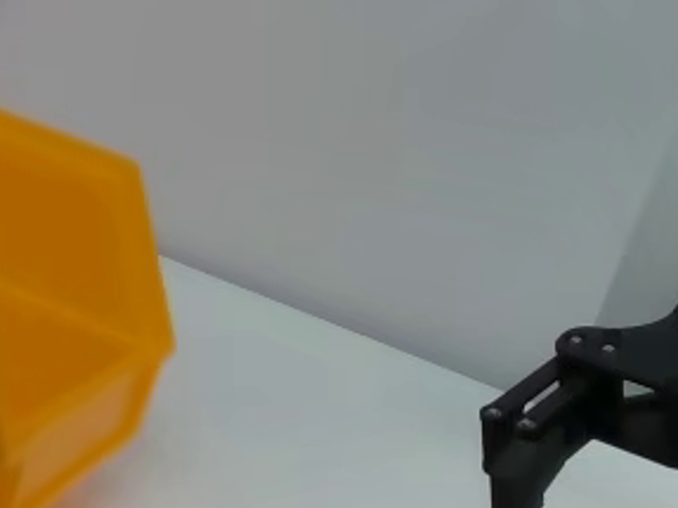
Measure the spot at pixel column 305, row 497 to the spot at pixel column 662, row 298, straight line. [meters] 1.843 meters
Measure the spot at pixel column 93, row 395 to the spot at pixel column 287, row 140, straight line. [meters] 0.389 meters
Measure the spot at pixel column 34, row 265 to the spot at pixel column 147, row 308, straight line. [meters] 0.045 meters
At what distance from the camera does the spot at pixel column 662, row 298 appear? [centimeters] 235.1 centimeters
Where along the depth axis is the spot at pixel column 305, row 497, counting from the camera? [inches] 23.0 inches
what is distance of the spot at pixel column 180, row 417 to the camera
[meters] 0.620 meters
